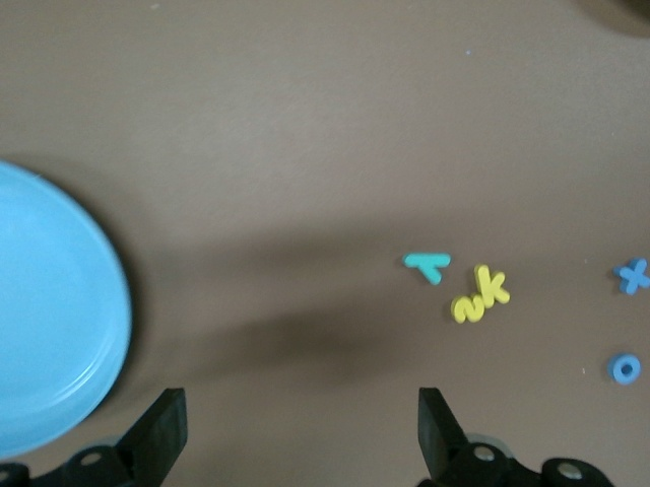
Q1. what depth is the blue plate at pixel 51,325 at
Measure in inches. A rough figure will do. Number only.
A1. 11

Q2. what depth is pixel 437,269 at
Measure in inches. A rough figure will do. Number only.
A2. 12

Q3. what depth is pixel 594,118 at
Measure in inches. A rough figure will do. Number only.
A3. 12

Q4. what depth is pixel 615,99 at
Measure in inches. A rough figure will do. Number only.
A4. 12

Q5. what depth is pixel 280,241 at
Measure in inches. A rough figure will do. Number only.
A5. 11

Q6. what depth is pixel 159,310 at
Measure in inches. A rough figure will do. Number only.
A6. 11

